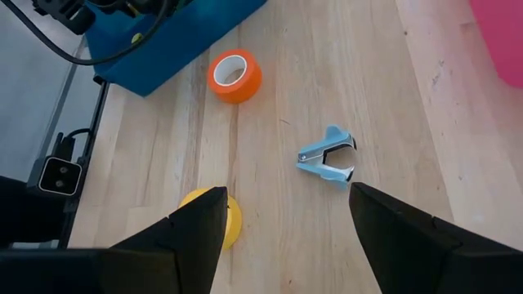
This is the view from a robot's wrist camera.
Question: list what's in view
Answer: Light blue staple remover, orange tape roll, round yellow item, blue item with a black cable, pink item at the corner, black gripper fingers and a wooden tabletop.

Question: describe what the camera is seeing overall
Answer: A light wooden tabletop seen from above, with dark gripper fingers at the bottom edge. A light blue staple remover, an orange tape roll and a round yellow item sit on the wood. There's a blue item with black cabling at the top left and part of something pink at the top right.

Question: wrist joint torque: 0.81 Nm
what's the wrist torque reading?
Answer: Wrist torque is at 0.81 Nm.

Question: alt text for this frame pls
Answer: Robot gripper over a wooden table with a few small colourful items on it.

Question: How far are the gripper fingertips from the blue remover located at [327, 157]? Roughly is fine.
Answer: The separation between the fingertips and the blue remover located at [327, 157] measures 0.15 meters.

